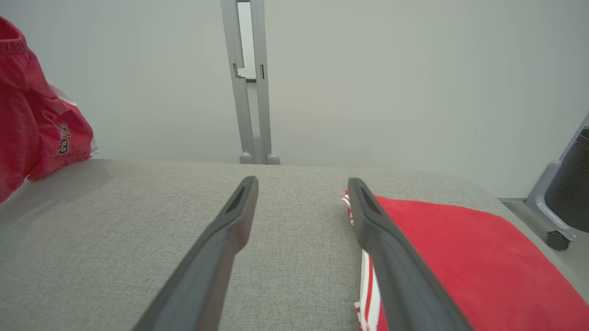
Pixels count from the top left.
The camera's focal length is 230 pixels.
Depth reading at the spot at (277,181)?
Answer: 36.7 cm
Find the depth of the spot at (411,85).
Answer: 59.2 cm
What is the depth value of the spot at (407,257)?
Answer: 6.8 cm
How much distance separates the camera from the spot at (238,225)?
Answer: 8.3 cm
